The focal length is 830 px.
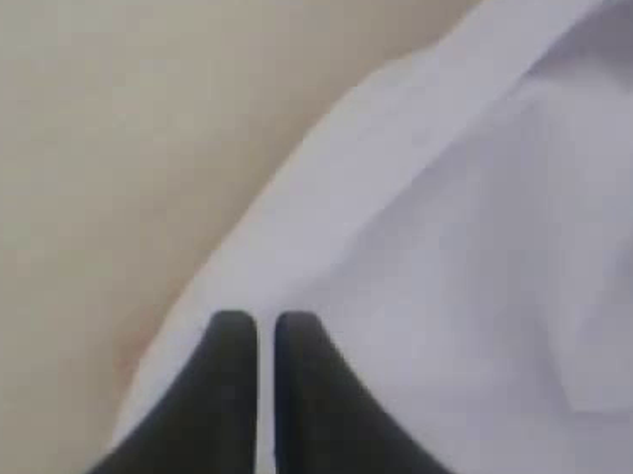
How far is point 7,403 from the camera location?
0.17 m

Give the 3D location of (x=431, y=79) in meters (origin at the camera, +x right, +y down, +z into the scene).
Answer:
(0.024, -0.033, 0.176)

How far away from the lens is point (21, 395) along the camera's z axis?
0.17m

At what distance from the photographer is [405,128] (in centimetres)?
17.7

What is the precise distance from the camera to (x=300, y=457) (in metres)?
0.08

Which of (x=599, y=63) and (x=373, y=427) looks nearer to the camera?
(x=373, y=427)

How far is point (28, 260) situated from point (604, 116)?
0.13 meters

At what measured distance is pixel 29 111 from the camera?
15.6 cm

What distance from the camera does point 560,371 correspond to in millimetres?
206

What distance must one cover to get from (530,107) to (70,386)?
0.376 feet

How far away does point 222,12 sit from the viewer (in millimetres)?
166

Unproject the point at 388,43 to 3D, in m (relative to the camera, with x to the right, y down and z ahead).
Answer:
(0.016, -0.042, 0.181)

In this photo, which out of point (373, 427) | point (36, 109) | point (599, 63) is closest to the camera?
point (373, 427)

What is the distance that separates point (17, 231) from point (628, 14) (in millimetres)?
140

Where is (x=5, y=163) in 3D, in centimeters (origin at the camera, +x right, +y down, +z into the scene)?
(-5.9, -1.4, 15.6)

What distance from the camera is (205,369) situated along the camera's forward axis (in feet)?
0.33

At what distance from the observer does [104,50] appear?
0.16 m

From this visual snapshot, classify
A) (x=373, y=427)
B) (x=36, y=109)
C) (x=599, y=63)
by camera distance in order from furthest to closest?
(x=599, y=63) → (x=36, y=109) → (x=373, y=427)

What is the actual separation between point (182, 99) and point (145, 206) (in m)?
0.02

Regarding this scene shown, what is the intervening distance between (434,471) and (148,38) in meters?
0.11

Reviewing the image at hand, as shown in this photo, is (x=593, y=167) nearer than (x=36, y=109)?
No

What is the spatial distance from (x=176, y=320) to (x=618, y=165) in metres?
0.11
